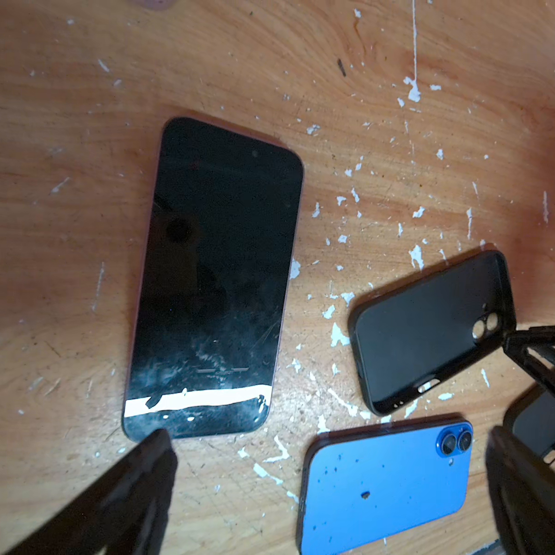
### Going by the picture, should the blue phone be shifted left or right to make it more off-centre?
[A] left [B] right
B

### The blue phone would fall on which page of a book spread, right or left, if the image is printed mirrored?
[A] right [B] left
B

